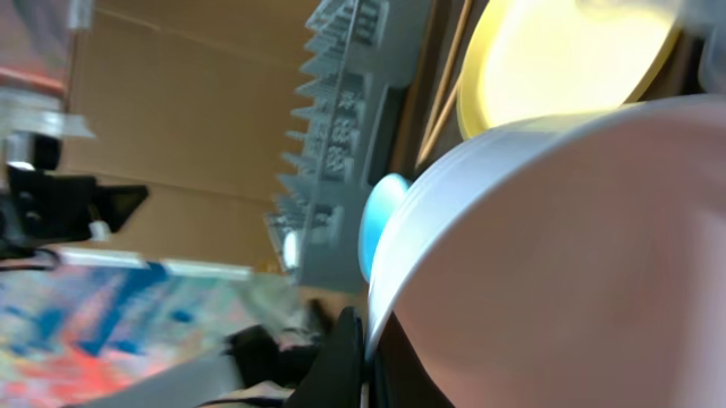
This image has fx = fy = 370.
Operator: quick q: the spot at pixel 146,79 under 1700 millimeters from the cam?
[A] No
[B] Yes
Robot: B
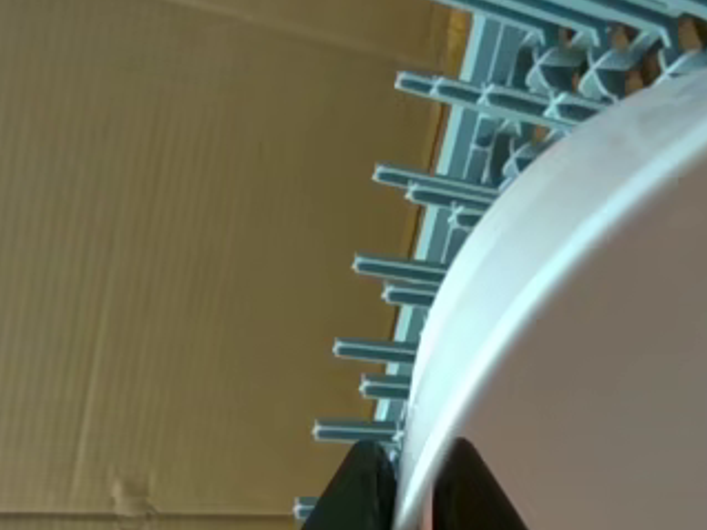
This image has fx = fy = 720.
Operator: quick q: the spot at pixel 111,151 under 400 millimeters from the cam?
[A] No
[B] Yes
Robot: A
